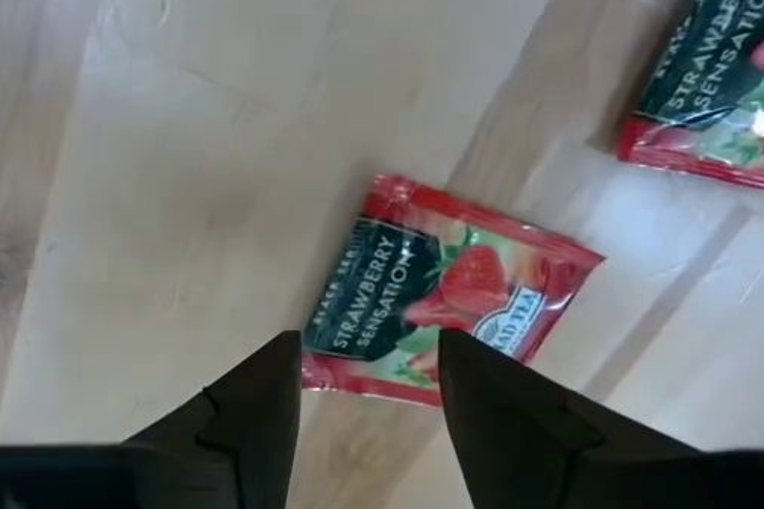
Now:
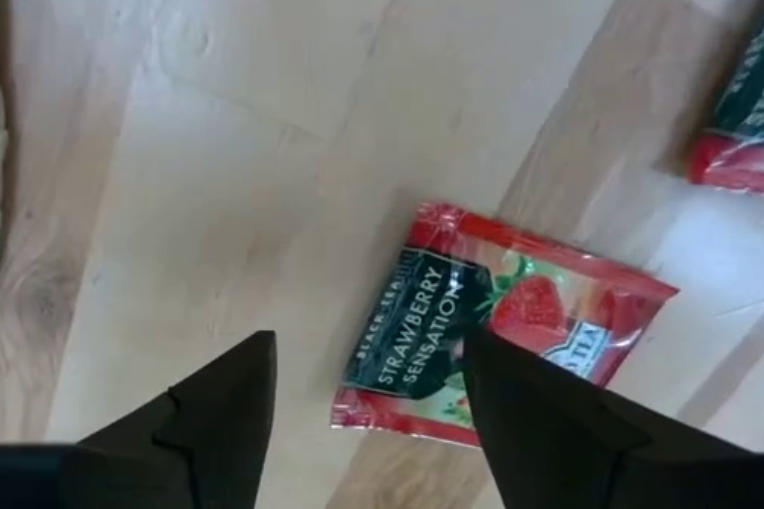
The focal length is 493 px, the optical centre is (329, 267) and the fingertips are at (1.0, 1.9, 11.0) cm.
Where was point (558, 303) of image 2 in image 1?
[500, 271]
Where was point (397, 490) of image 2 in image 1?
[351, 445]
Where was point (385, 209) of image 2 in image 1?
[342, 183]
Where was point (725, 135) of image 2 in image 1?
[649, 117]
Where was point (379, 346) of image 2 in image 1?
[334, 312]
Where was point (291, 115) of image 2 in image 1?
[253, 88]
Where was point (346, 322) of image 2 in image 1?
[303, 290]
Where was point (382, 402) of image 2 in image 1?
[338, 364]
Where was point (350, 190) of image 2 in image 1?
[308, 162]
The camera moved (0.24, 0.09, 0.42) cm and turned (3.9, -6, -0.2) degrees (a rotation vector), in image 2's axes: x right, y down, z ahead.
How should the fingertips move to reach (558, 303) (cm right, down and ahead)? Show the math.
In image 1: (500, 271)
Lens distortion: small
Corrected for the turn = (500, 271) rotated by (-3.9, 6, 0.2) degrees = (561, 306)
Disparity in x = 561 - 558 = 3 px, too small to triangulate
Depth ≈ 12.8 cm
Right of the camera = (x - centre x) × depth / focal length = (558 - 329) × 12.8 / 493 = 5.9 cm
Down from the camera = (y - centre y) × depth / focal length = (303 - 267) × 12.8 / 493 = 0.9 cm
Offset = (right, down, depth) - fingertips = (5.9, 0.9, 12.8) - (1.0, 1.9, 11.0) = (4.9, -1.0, 1.8) cm
Between the fingers? no
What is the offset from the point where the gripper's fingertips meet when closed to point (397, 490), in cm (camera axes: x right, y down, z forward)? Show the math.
In image 1: (351, 445)
Lens distortion: small
Corrected for the turn = (351, 445) rotated by (-3.9, 6, 0.2) degrees = (404, 486)
Disparity in x = 404 - 397 = 7 px, too small to triangulate
Depth ≈ 15.5 cm
Right of the camera = (x - centre x) × depth / focal length = (397 - 329) × 15.5 / 493 = 2.1 cm
Down from the camera = (y - centre y) × depth / focal length = (490 - 267) × 15.5 / 493 = 7.0 cm
Offset = (right, down, depth) - fingertips = (2.1, 7.0, 15.5) - (1.0, 1.9, 11.0) = (1.1, 5.1, 4.5) cm
Between the fingers? no
